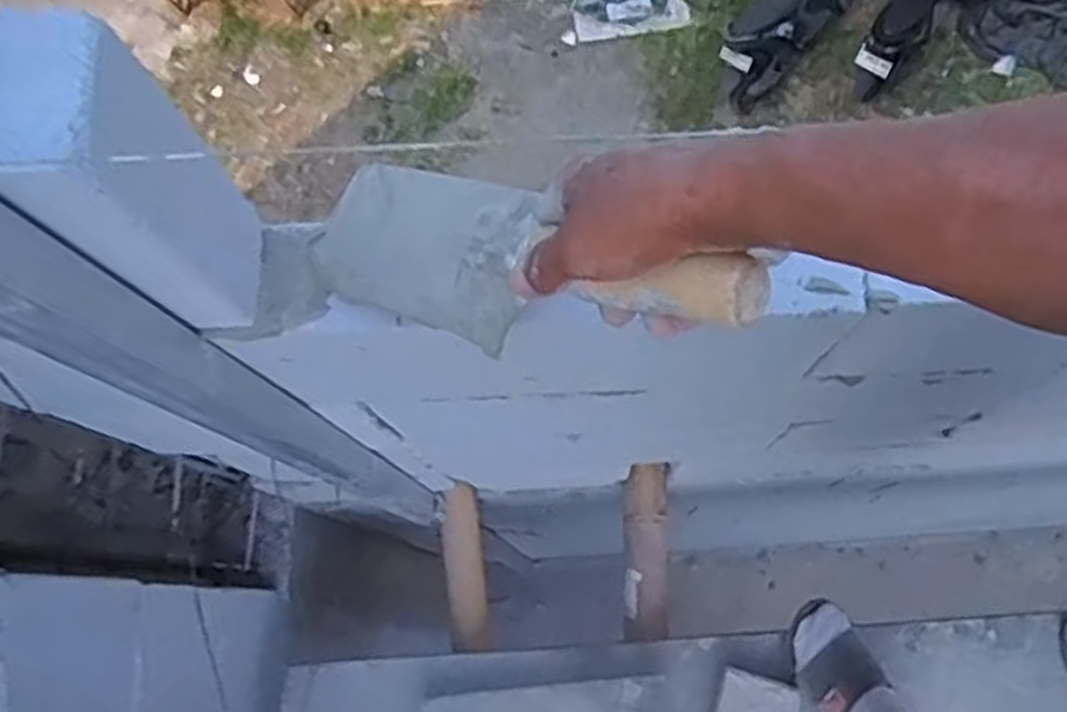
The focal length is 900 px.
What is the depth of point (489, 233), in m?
0.448
